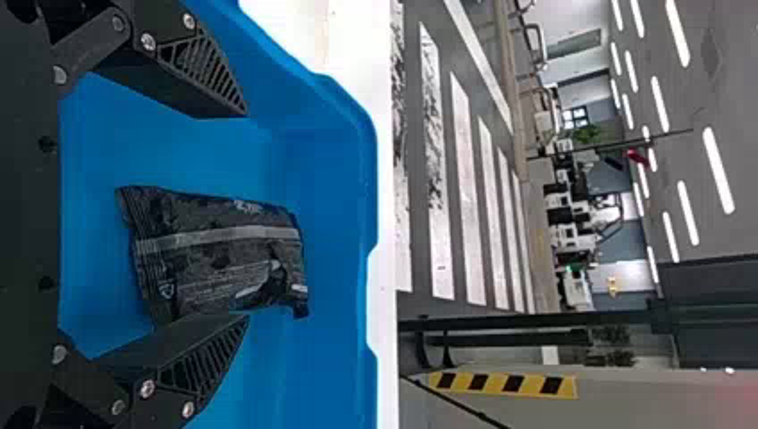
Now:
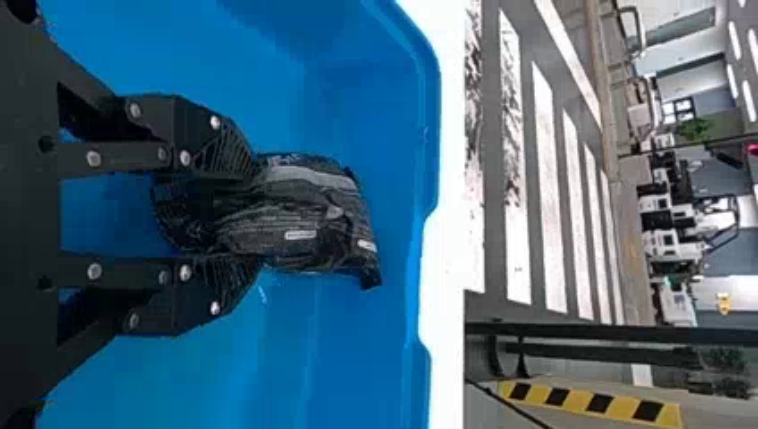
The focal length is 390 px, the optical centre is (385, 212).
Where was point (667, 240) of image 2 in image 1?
[568, 233]
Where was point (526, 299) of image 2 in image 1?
[449, 295]
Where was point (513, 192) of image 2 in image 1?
[436, 195]
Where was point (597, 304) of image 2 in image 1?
[512, 295]
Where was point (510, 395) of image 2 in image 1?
[438, 385]
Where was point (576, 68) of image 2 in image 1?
[489, 78]
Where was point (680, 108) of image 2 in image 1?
[576, 115]
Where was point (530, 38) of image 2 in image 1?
[448, 50]
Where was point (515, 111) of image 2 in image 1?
[436, 119]
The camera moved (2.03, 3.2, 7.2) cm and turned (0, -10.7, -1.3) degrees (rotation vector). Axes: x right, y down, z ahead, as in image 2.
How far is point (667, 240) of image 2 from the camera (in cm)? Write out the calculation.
Match in image 1: (568, 233)
Lens distortion: small
Corrected for the turn = (568, 233) rotated by (0, 10.7, 1.3) degrees = (666, 241)
Shift in x = 666 - 667 = -1 px, too small to triangulate
Estimated depth ~ 788.6 cm
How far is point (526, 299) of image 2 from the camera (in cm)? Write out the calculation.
Match in image 1: (449, 295)
Lens distortion: small
Corrected for the turn = (449, 295) rotated by (0, 10.7, 1.3) degrees = (525, 301)
Shift in y = 301 - 299 = 2 px, too small to triangulate
Estimated depth ~ 263.9 cm
